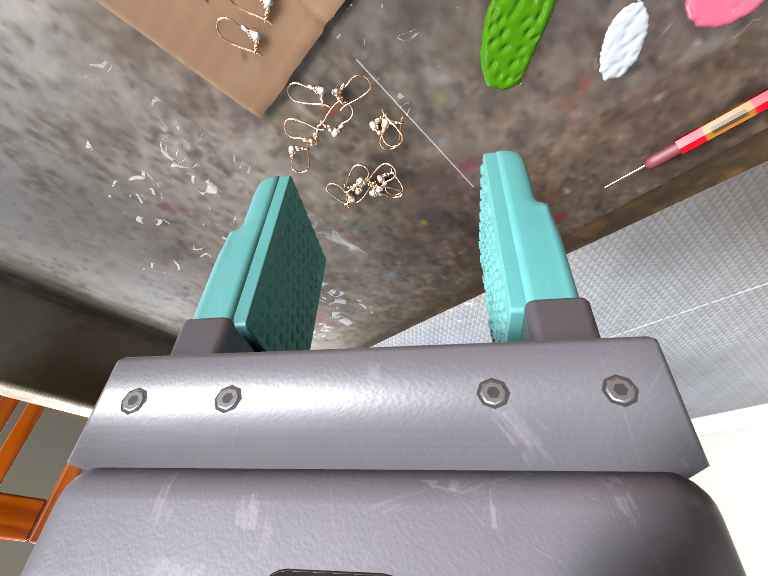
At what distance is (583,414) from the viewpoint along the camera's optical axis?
5.8 cm

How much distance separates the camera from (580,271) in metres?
1.477

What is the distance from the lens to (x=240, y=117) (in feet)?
0.601

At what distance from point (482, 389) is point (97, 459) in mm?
62

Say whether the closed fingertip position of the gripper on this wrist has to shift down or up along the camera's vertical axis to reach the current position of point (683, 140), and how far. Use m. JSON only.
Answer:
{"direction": "up", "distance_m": 0.040}

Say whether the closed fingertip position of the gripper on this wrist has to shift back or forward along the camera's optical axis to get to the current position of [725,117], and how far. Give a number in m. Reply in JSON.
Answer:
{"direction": "forward", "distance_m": 0.037}

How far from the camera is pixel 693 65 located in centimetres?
15.5

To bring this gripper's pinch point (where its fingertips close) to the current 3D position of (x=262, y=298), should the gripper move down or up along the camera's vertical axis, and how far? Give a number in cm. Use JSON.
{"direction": "down", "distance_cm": 2.6}

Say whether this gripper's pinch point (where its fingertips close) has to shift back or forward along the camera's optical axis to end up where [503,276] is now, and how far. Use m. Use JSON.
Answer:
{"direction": "back", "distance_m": 0.045}

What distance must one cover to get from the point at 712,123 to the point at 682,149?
0.013 meters

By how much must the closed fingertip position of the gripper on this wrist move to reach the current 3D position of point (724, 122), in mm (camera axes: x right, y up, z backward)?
(135, 44, -37)

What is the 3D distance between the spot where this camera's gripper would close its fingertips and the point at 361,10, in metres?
0.079

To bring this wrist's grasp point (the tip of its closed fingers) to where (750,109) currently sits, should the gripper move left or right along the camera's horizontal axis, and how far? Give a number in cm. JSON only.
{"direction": "right", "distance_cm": 14.1}

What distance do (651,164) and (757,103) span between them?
3.9cm

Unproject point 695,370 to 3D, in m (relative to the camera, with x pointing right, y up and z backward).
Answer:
(1.520, -0.403, -1.999)

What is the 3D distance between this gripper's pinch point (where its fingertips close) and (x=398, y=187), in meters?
0.084

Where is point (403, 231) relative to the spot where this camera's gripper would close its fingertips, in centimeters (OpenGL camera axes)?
(0.8, 0.9, -10.4)

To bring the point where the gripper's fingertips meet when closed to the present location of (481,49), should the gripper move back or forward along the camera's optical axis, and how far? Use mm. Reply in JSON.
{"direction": "forward", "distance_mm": 25}

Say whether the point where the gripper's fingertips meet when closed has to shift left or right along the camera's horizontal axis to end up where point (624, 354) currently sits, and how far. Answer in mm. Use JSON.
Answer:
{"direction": "right", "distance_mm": 34}

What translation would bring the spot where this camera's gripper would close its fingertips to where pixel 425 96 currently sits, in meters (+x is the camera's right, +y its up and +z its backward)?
(0.014, 0.057, -0.042)
